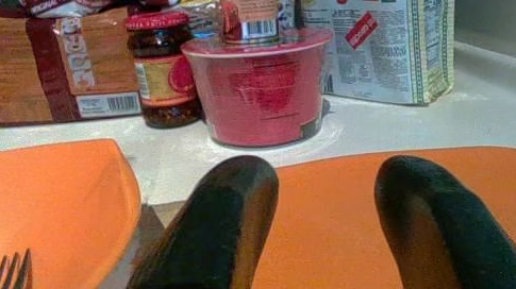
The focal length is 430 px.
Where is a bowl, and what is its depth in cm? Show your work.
Pixel: (260, 94)
Edges: (199, 95), (320, 84)
Size in the image = √((320 - 199)² + (95 - 84)²) = 121 px
Actual size ≈ 10.3 cm
Distance = focal length · actual size / size in the image = 430 · 10.3 / 121 = 36.6 cm
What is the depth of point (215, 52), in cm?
33.9
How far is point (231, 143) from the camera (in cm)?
37.8
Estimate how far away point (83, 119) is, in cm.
46.8
